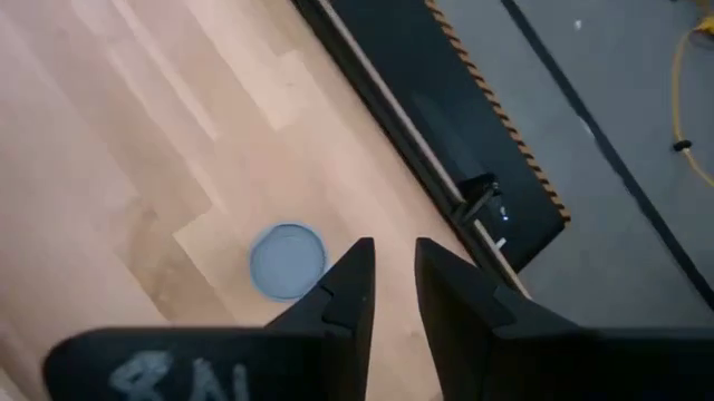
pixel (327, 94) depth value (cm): 40.9
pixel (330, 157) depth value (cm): 40.1
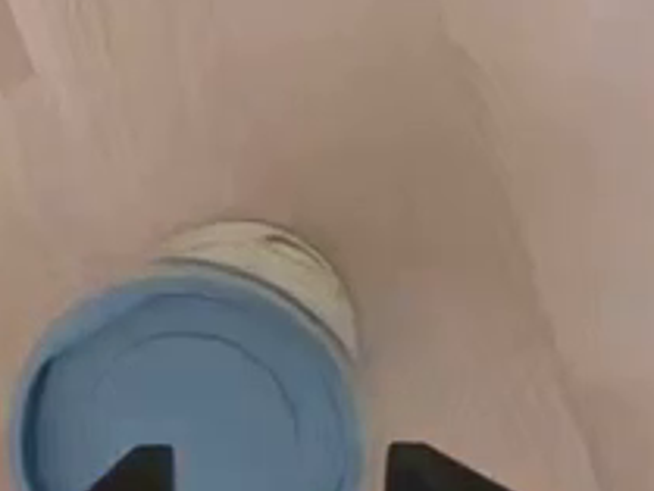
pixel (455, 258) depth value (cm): 25.6
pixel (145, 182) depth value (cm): 25.5
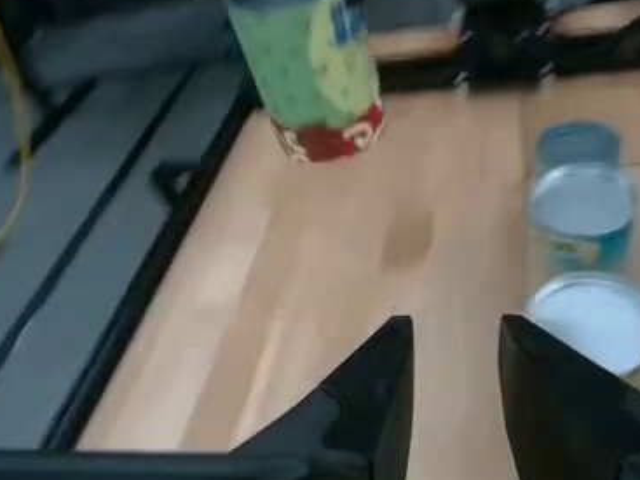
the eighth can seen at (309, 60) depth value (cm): 23.9
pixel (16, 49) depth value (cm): 327.0
